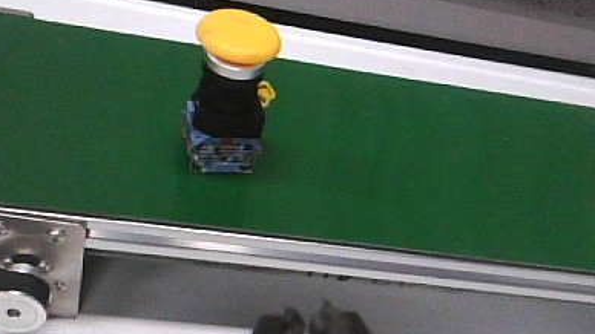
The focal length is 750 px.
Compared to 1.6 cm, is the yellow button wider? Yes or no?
yes
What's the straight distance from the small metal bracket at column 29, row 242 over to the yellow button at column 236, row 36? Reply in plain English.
The distance separating the small metal bracket at column 29, row 242 and the yellow button at column 236, row 36 is roughly 13.0 cm.
